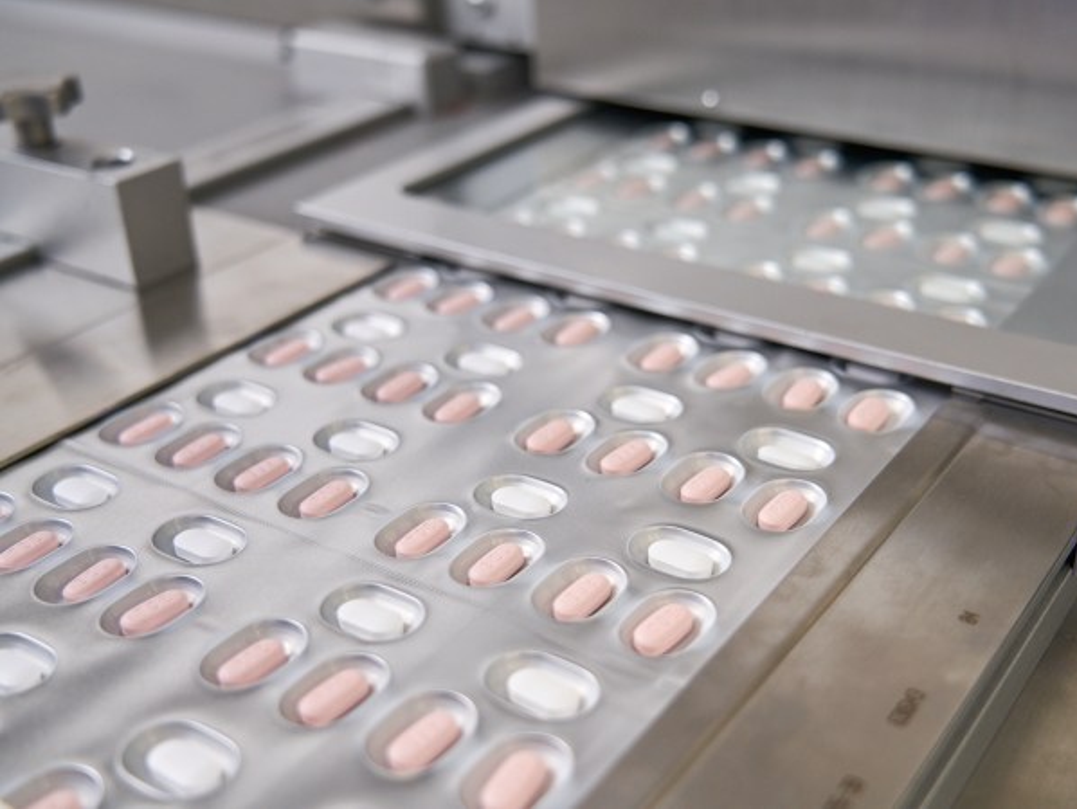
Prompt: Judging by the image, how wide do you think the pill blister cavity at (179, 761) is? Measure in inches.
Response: 0.6 inches.

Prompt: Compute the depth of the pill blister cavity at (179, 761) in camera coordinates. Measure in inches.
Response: 14.6 inches.

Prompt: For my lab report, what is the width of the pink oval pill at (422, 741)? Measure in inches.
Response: 0.3 inches.

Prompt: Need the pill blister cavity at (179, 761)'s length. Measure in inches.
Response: 0.9 inches.

